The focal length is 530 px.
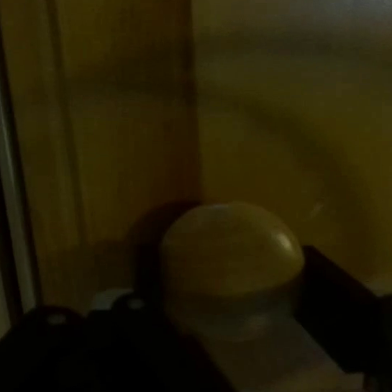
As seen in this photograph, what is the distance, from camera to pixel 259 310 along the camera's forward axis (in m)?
0.155

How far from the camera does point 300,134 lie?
18.1cm

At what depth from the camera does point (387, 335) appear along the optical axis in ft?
0.364

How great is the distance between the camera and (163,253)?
0.162m

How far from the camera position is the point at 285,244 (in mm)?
159

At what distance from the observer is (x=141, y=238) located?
18.9 centimetres

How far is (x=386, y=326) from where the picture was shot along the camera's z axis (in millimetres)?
117

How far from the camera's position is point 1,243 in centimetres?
23.0
